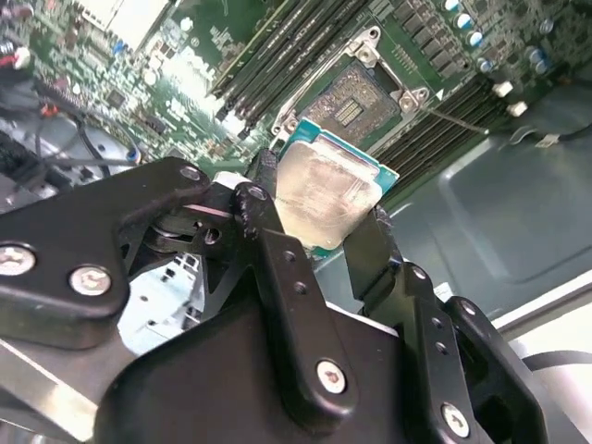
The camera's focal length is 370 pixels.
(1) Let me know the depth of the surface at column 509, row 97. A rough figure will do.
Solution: Approx. 247 mm
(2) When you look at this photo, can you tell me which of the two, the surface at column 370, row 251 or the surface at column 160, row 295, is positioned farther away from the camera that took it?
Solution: The surface at column 160, row 295
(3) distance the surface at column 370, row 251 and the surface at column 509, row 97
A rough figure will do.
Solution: Approx. 186 mm
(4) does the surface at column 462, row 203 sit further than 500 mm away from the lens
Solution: No
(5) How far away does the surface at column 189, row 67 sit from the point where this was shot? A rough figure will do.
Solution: Approx. 257 mm
